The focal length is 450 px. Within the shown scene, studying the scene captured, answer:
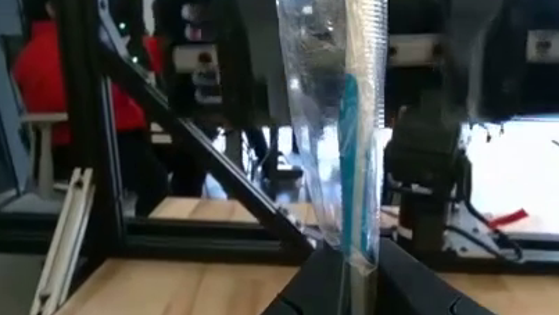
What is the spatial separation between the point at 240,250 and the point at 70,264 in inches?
6.64

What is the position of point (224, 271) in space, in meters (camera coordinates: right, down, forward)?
(-0.059, 0.123, 0.489)

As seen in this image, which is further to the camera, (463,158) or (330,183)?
(463,158)

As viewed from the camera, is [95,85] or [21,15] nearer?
[95,85]

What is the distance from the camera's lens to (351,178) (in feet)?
0.297

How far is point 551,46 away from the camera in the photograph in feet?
0.561

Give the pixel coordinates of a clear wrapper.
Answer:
(344, 122)

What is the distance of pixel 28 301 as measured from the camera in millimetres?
442

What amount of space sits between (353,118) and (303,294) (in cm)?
3.6

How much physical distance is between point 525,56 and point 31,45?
198.0 cm

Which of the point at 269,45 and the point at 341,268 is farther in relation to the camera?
the point at 269,45

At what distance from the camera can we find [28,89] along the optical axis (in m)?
1.804

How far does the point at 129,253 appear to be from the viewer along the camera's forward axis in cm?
51.7

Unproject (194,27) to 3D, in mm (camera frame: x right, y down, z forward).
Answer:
(-37, -58, 209)

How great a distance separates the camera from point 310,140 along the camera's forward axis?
95 mm

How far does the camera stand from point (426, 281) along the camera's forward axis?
78 mm

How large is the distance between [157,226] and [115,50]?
209 millimetres

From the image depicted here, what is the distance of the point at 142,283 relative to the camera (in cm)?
46.8
